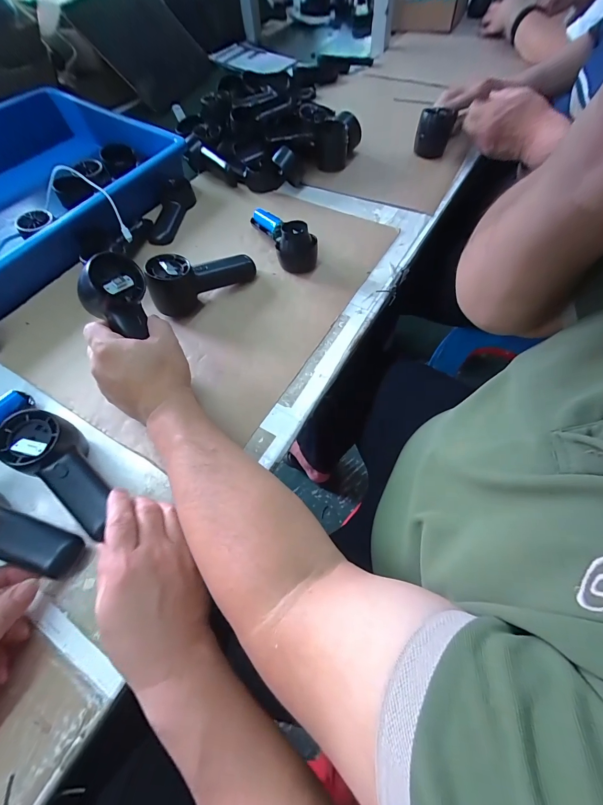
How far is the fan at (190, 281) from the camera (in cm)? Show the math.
Endpoints: (145, 275), (256, 275)
Actual size ≈ 15.7 cm
Size in the image = 256 - 145 = 111 px
Focal length ≈ 340 px
Distance = focal length × actual size / size in the image = 340 × 15.7 / 111 = 48.1 cm
